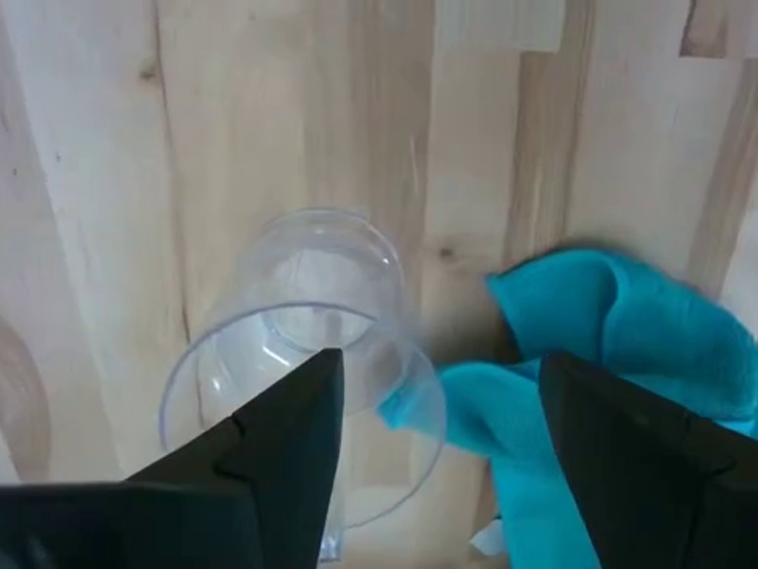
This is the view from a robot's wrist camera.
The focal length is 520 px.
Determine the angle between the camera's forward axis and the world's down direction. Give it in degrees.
25
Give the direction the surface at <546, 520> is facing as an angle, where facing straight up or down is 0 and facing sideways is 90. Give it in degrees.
26
